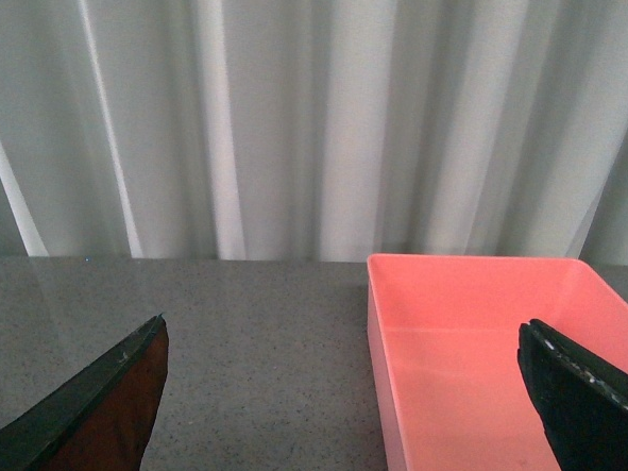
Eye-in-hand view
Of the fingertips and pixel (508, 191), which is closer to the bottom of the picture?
The fingertips.

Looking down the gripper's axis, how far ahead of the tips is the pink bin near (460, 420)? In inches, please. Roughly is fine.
7 inches.

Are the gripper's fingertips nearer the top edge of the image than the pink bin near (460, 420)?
Yes.

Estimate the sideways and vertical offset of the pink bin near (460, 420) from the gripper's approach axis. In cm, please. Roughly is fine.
Right: 15 centimetres, then down: 29 centimetres.

